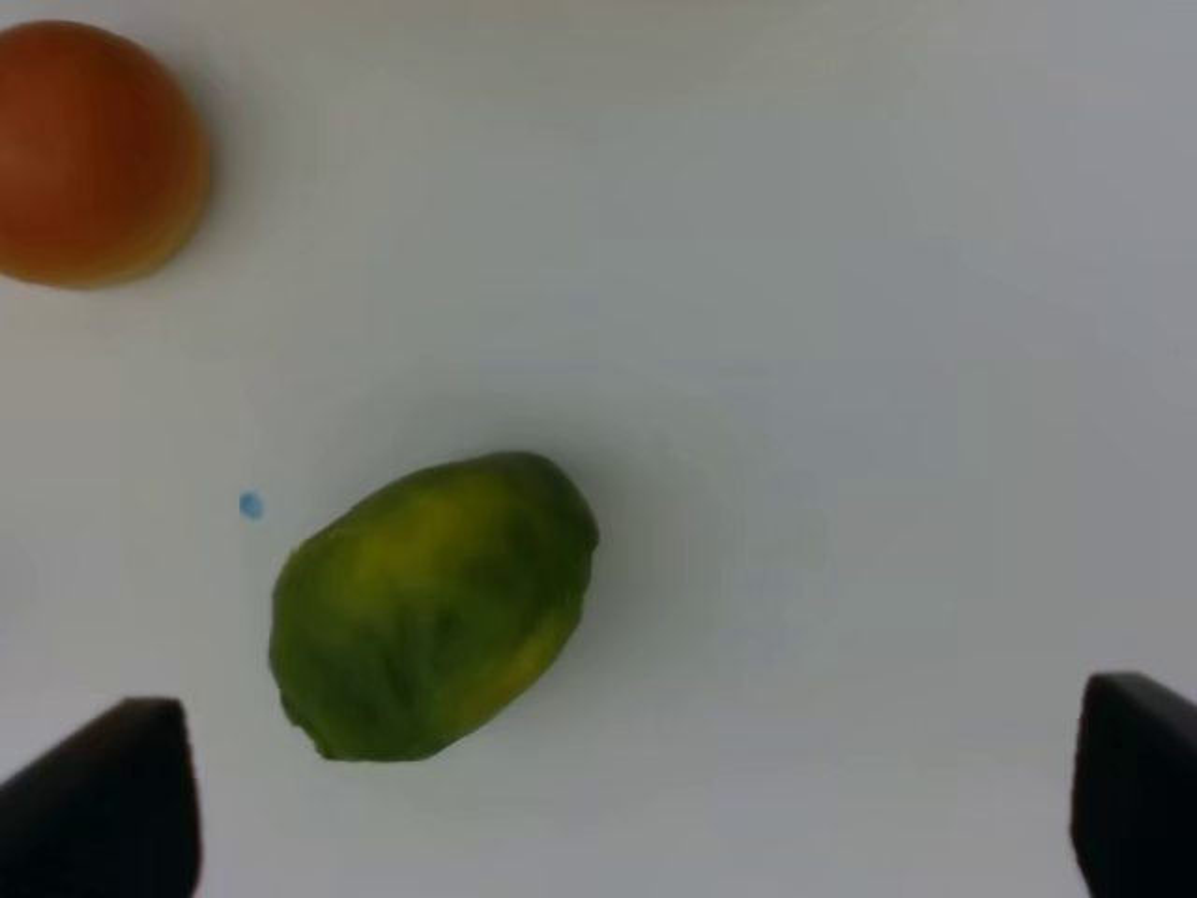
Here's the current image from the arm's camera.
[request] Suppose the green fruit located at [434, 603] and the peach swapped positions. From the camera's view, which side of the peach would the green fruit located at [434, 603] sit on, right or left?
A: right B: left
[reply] B: left
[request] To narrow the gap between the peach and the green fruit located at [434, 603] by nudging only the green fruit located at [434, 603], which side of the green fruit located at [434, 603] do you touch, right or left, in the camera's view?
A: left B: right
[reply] B: right
